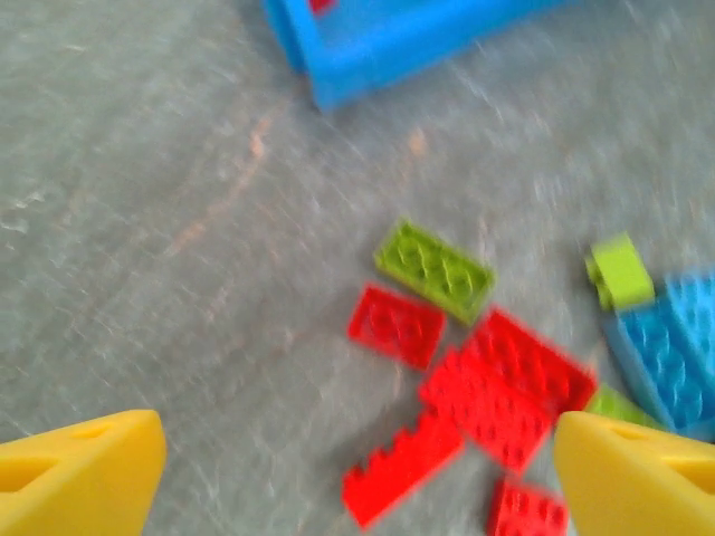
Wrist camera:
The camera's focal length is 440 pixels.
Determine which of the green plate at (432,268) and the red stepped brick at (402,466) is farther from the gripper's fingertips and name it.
green plate
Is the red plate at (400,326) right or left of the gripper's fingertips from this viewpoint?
right
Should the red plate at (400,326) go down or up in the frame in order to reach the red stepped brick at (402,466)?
down
